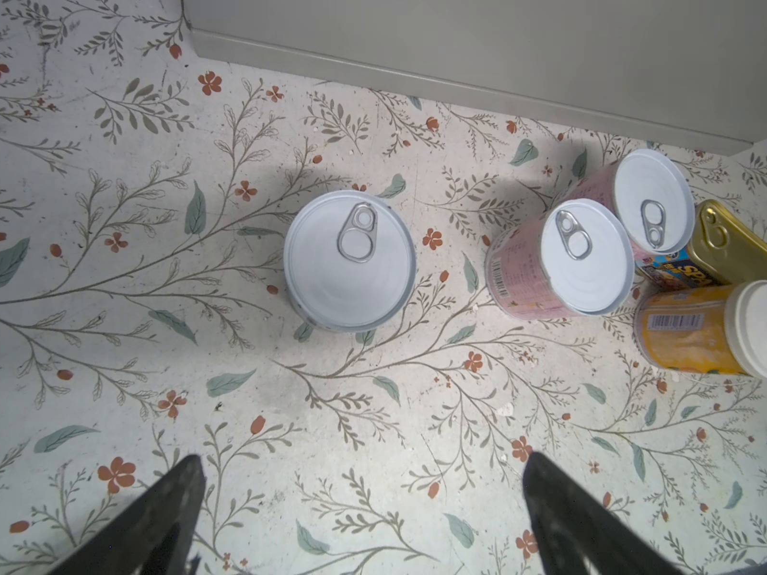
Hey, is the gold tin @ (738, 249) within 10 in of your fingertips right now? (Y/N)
N
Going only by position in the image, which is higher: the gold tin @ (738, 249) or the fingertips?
the gold tin @ (738, 249)
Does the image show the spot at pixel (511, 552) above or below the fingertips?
below
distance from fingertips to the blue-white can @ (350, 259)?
4.2 in
